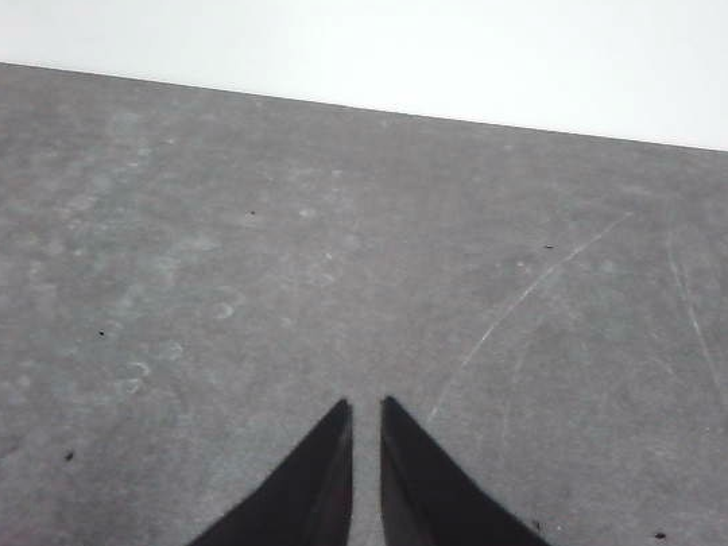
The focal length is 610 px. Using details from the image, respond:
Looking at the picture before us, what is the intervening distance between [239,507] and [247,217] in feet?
1.24

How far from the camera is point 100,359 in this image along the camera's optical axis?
0.30 metres

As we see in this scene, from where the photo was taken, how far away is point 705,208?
22.17 inches

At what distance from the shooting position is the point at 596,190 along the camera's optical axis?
568mm

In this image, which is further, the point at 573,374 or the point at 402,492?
the point at 573,374

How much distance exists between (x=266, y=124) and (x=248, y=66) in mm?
97

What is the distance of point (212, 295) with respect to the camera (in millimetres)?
360

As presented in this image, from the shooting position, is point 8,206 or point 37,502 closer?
point 37,502

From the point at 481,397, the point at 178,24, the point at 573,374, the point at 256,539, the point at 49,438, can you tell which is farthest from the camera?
the point at 178,24

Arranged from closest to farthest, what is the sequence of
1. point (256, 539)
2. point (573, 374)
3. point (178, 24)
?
point (256, 539), point (573, 374), point (178, 24)

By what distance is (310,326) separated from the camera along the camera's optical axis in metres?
0.35

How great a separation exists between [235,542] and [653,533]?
24.1cm

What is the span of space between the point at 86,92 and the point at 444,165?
375mm

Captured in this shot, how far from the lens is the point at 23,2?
25.34 inches

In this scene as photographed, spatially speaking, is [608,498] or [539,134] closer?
[608,498]

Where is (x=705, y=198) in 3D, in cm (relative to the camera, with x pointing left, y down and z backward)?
(-32.6, -7.1, -58.3)

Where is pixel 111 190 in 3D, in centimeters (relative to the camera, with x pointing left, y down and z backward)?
(18.9, -6.2, -45.6)

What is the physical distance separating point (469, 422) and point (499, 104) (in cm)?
46.9

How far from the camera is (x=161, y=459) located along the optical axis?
0.849ft

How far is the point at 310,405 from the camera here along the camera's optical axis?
0.29 meters

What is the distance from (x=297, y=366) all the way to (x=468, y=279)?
14.6cm

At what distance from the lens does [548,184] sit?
567mm

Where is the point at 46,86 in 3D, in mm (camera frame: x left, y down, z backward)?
(328, -193, -632)
